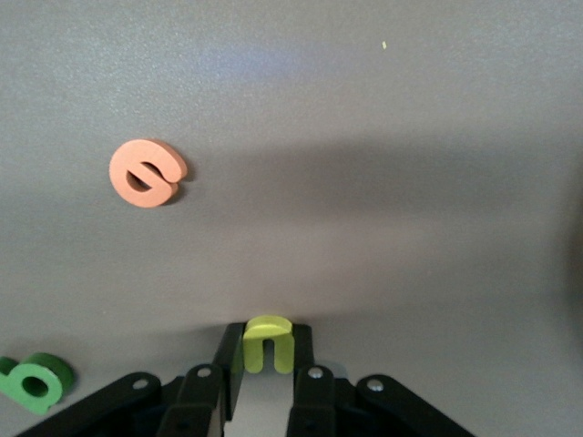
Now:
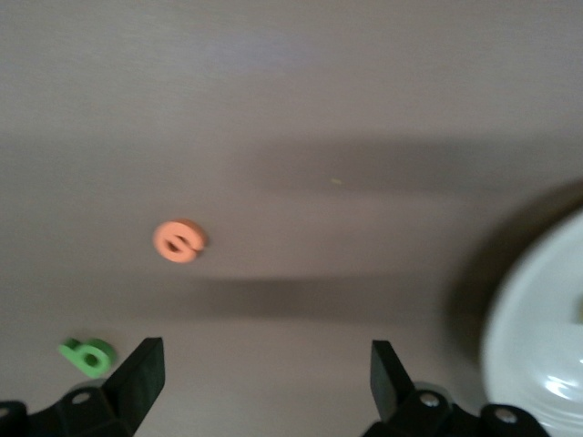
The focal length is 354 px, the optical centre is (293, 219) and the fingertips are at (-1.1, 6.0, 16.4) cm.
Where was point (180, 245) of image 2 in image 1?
[148, 177]
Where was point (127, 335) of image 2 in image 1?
[92, 342]
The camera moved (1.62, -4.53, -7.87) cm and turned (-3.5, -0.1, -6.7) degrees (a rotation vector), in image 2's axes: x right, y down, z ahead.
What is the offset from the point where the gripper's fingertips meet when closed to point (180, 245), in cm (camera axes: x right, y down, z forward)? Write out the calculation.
Same point in image 1: (148, 177)
Lens distortion: small
With the camera's turn undone = (148, 177) rotated by (3.5, 0.1, 6.7) degrees = (154, 138)
Disparity in y = 138 - 245 = -107 px
Pixels from centre = 138 - 219 = -81 px
Depth = (focal length * move down - pixels from centre * move ahead) / disparity = (354 * (-4.53) - (-81) * (-7.87)) / (-107) = (-1603.62 - 637.47) / (-107) = -2241.09 / (-107) = 20.9 cm
Right of the camera = (x - centre x) * depth / focal length = (180 - 293) * 20.9 / 354 = -6.7 cm
Down from the camera = (y - centre y) * depth / focal length = (245 - 219) * 20.9 / 354 = 1.5 cm
From the fingertips = (right, down, depth) - fingertips = (-6.7, 1.5, 20.9) - (-1.1, 6.0, 16.4) = (-5.6, -4.5, 4.5) cm
Between the fingers? no
